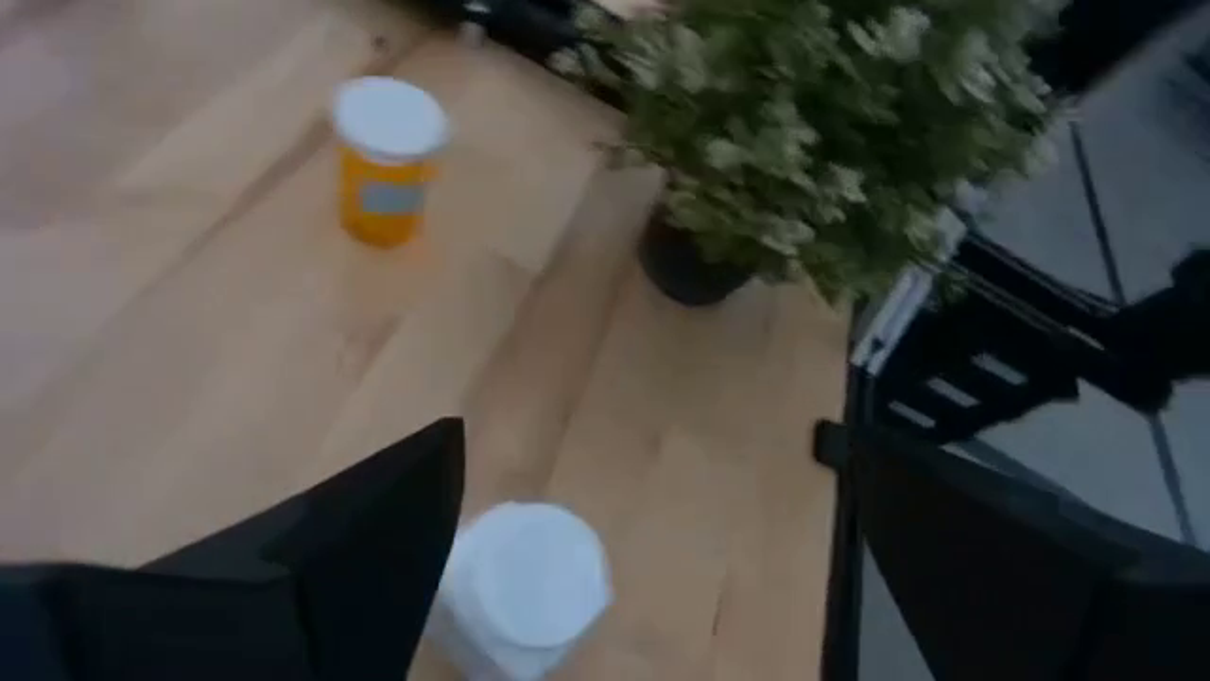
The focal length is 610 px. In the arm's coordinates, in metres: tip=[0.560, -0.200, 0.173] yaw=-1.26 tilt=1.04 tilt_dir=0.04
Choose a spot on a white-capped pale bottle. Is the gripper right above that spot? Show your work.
White-capped pale bottle: at (515, 587)
Spot straight below the gripper: (525, 574)
Offset right in the image ≈ -0.002 m
Offset up in the image ≈ -0.004 m
Image right, in the arm's axes = (cos(yaw), sin(yaw)) = (cos(-1.26), sin(-1.26)) = (0.306, -0.952)
Image up, in the arm's axes = (-sin(yaw), cos(yaw)) = (0.952, 0.306)
Move = offset right * image right + offset up * image up = -0.002 * (0.306, -0.952) + (-0.004) * (0.952, 0.306) = (-0.004, 0.001) m
Target = tip + move = (0.560, -0.200) + (-0.004, 0.001) = (0.556, -0.199) m
Distance to move = sqrt((-0.004)^2 + 0.001^2) = 0.004 m
Lined up (within 0.02 m)? 0.004 < 0.02, so yes
